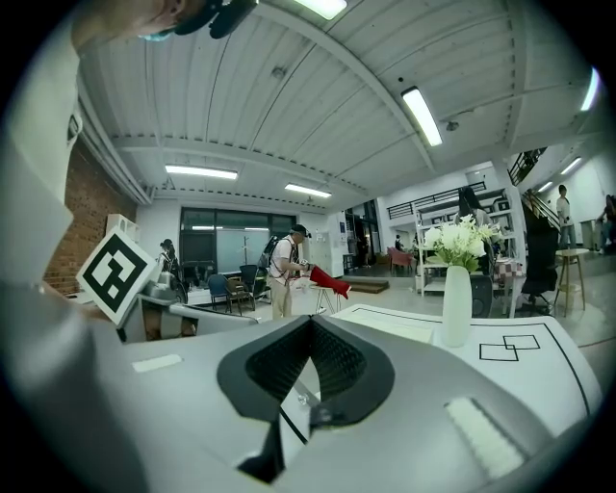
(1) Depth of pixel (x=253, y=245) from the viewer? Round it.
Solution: 4.0 m.
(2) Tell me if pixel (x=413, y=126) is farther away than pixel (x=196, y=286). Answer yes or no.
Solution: No.
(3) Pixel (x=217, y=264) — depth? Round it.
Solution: 3.4 m.
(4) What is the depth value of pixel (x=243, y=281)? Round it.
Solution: 3.0 m.
